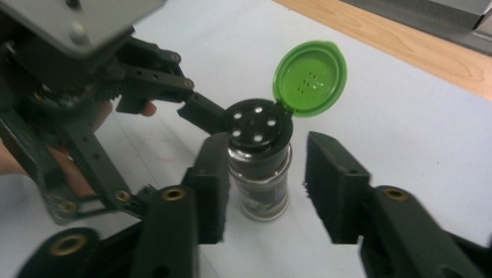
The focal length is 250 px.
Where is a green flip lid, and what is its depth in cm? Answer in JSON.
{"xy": [310, 78], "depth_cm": 13.1}
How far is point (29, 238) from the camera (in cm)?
22.0
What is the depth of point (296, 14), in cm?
37.8
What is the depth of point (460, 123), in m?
0.240
